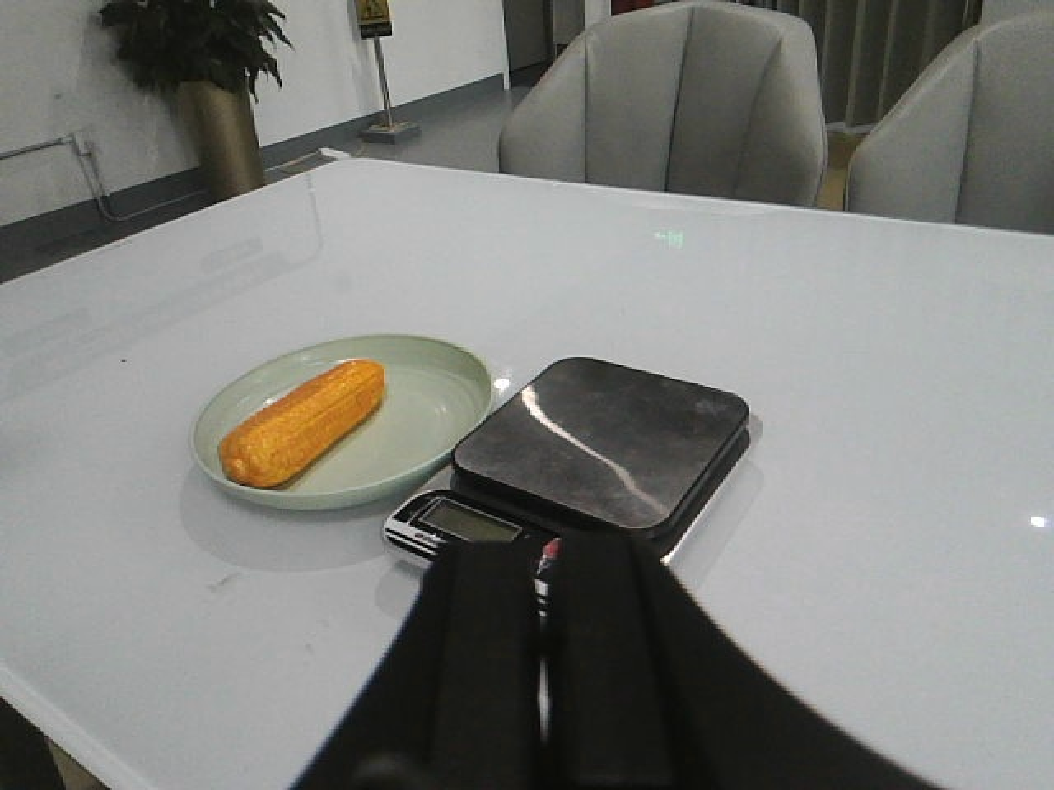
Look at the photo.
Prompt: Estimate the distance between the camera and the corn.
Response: 0.493 metres.

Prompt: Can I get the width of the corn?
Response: 0.042 metres.

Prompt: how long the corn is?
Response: 0.125 metres.

